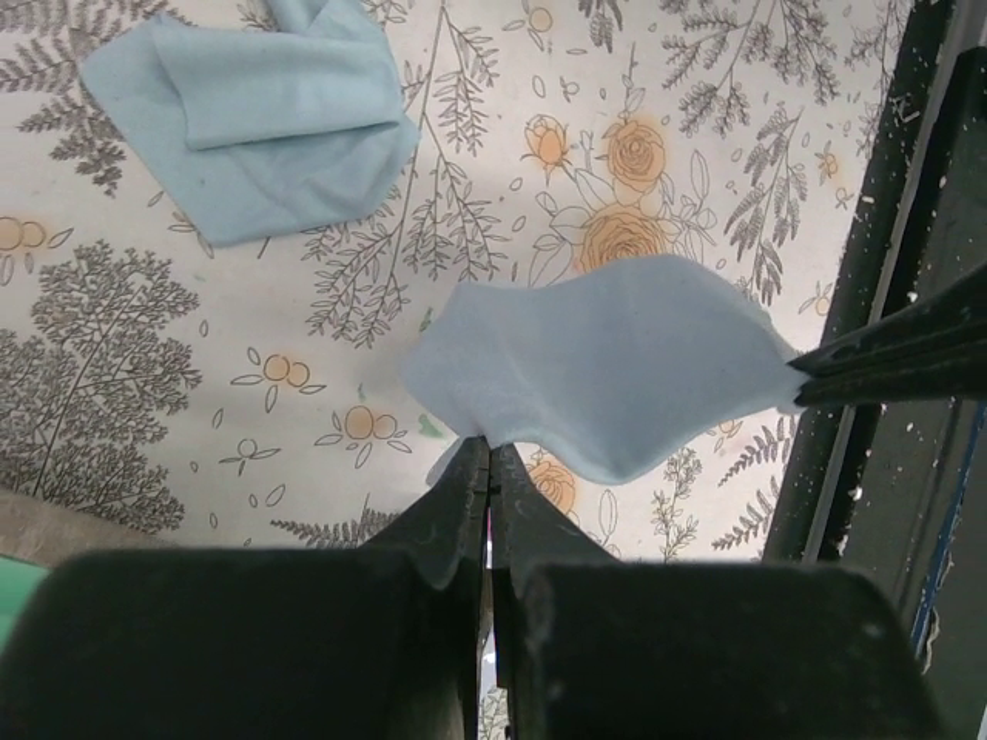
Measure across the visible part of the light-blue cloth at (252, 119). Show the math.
True span ≈ 9.5 cm
Edge pixels: (128, 142), (400, 92)
Span in pixels = √((400 − 128)² + (142 − 92)²) = 277 px
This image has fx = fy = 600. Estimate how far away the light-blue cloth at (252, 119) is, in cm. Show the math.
Depth = focal length × true span ÷ span in pixels = 600 × 9.5 ÷ 277 = 20.6 cm
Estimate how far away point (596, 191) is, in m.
0.247
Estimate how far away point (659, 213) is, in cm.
25.5
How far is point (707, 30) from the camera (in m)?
0.253
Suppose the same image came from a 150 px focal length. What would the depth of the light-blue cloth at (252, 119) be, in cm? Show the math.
Depth = focal length × true span ÷ span in pixels = 150 × 9.5 ÷ 277 = 5.1 cm
